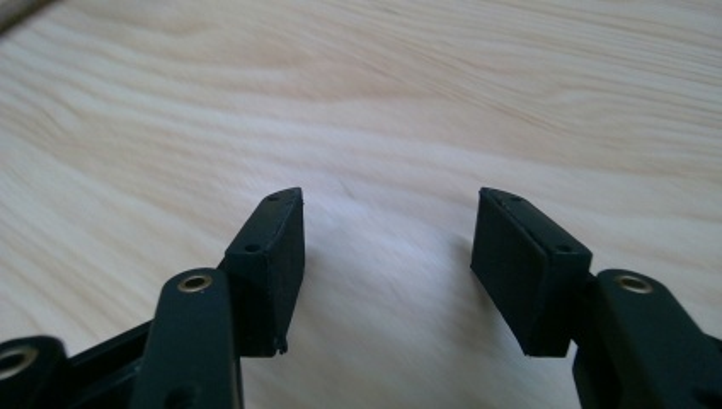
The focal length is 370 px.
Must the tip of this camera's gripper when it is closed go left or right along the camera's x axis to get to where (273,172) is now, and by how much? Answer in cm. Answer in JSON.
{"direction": "left", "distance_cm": 3.8}

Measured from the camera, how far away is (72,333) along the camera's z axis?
100mm

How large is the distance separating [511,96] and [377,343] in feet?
0.342

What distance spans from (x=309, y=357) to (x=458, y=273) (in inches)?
1.87

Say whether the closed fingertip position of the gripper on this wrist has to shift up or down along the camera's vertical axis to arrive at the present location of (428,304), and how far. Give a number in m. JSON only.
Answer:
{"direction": "down", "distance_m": 0.021}

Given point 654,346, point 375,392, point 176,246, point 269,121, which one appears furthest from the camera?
point 269,121

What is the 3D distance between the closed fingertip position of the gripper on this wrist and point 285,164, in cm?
4.3

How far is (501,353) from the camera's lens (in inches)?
3.78

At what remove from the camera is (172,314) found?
58mm

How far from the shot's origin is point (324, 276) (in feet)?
0.350

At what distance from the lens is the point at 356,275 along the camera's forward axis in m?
0.107

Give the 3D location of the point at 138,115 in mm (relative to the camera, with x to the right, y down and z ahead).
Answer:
(-84, -34, 140)

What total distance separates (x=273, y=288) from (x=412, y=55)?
0.121 metres

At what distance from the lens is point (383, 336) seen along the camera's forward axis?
0.323 feet

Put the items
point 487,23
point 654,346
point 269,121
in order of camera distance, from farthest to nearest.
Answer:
point 487,23, point 269,121, point 654,346

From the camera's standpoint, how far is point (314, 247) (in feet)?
0.366

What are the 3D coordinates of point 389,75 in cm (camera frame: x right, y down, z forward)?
(1.1, -5.1, 14.8)

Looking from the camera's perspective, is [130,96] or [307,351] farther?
[130,96]

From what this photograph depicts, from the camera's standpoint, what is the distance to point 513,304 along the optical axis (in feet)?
0.250

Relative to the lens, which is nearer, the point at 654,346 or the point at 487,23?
the point at 654,346

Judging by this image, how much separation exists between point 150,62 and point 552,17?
177 mm

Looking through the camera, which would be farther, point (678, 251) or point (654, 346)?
point (678, 251)

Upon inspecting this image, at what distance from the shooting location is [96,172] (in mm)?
127

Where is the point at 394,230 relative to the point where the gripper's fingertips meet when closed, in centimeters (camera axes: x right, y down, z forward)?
(0.2, 0.2, 0.1)

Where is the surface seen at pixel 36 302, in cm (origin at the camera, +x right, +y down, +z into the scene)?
(-9.2, 2.8, 10.5)

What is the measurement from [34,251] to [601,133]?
191 mm

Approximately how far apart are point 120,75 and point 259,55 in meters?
0.057
